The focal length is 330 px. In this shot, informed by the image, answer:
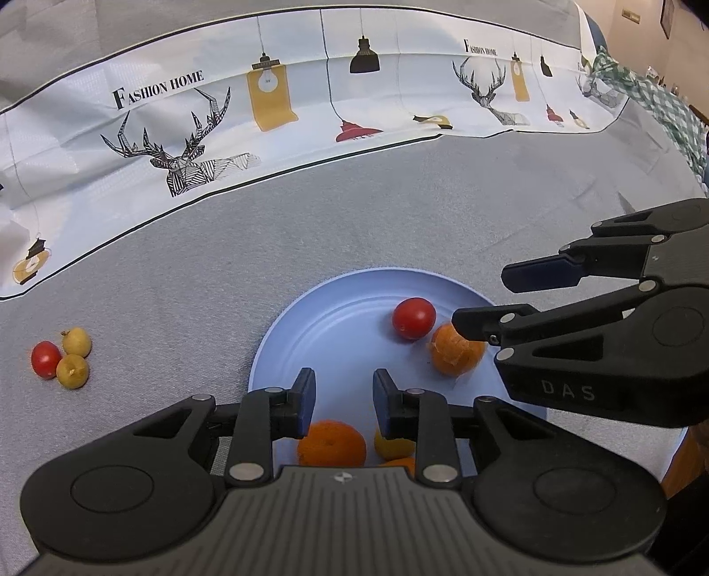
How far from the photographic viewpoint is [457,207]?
0.35 meters

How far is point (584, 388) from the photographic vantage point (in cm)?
7.4

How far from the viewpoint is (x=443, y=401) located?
0.10 meters

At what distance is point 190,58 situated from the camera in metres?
0.32

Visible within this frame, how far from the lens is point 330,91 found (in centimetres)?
45.5

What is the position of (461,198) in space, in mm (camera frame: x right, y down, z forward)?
(139, -116, 364)

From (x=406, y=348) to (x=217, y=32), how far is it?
1.513 ft

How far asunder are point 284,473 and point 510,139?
2.091ft

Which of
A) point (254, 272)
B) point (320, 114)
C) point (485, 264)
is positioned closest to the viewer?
point (254, 272)

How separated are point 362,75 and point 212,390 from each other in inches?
20.30

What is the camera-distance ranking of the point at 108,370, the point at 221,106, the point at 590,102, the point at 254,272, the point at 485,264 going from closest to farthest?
the point at 108,370, the point at 254,272, the point at 485,264, the point at 221,106, the point at 590,102

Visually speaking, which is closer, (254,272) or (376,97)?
(254,272)

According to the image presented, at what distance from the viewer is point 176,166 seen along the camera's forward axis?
373 mm

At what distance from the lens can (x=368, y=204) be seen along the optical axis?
344 mm

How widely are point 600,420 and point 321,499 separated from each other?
271 mm

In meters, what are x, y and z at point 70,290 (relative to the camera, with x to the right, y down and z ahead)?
(-0.282, -0.005, 0.249)

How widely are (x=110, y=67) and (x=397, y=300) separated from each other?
45.1cm

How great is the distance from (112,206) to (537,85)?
0.98 metres

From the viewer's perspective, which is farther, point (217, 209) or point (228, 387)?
point (217, 209)

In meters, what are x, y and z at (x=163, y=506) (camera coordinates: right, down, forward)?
(-0.034, 0.039, 0.045)

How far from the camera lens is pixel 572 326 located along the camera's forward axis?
0.10m

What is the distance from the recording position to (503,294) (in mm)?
279

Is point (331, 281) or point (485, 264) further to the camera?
point (485, 264)
